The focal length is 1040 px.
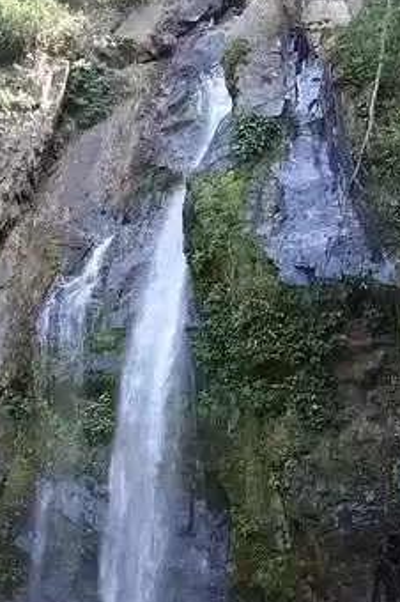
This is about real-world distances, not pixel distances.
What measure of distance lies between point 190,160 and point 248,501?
7045 millimetres

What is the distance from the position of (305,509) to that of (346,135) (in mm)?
5575

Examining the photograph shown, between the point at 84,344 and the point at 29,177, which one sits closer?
the point at 84,344

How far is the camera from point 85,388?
1493 centimetres

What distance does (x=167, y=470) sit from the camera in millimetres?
13836

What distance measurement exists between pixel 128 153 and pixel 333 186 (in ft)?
18.1

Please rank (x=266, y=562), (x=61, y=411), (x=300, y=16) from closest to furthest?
(x=266, y=562) → (x=61, y=411) → (x=300, y=16)

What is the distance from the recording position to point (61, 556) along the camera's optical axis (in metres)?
13.9

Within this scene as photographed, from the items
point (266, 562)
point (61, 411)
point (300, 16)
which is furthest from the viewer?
point (300, 16)

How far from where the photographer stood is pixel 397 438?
1230cm

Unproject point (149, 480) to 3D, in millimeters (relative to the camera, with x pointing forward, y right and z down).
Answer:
(13899, -676, 2403)

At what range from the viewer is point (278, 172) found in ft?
48.8

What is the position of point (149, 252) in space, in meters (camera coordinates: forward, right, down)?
(16.34, -0.79, -0.76)

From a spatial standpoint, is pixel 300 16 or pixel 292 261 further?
pixel 300 16

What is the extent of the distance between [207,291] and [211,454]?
2218 millimetres

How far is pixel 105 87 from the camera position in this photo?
66.6ft

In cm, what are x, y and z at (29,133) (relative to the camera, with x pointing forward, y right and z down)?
(1876, -310, -304)

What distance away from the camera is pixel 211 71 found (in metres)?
20.0

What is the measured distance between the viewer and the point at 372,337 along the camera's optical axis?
1280 cm

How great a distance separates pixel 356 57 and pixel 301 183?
7.96ft

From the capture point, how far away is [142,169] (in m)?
18.2

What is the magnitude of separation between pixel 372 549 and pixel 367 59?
7469 mm

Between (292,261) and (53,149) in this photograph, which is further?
(53,149)
